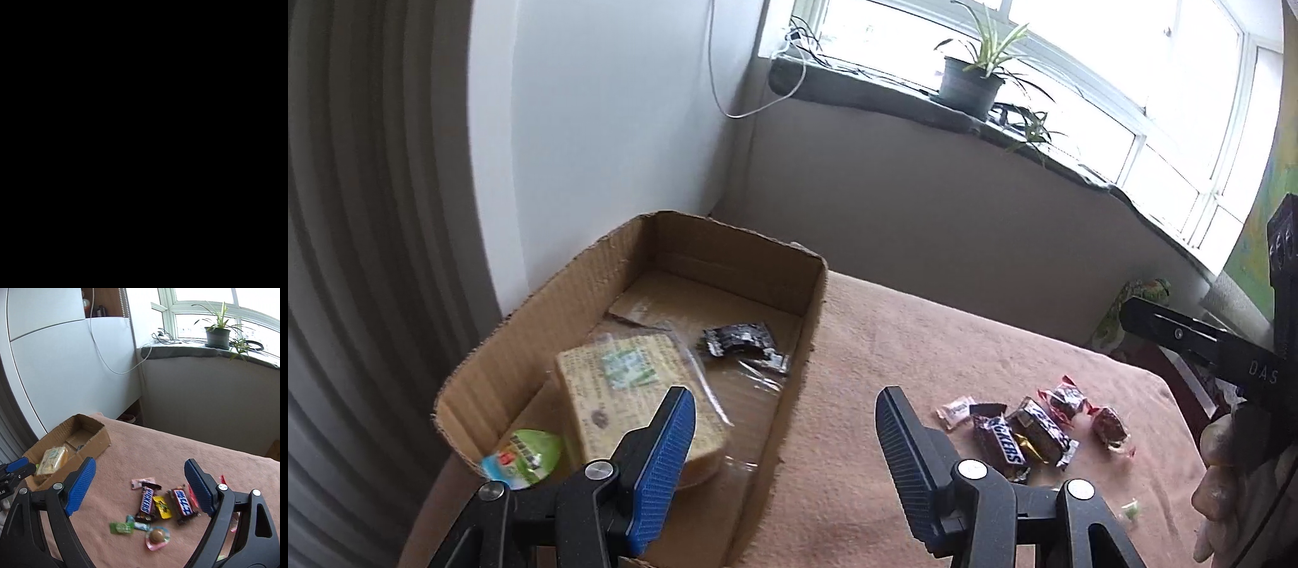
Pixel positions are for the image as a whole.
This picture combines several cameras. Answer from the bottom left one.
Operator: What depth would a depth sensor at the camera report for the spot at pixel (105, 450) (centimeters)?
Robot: around 35.6cm
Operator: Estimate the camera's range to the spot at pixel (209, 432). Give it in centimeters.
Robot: around 74.9cm
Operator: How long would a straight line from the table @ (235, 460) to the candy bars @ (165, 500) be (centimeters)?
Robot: around 19.5cm
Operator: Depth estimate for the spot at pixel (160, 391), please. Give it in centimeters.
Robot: around 77.6cm
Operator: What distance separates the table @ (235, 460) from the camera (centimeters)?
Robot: around 25.6cm
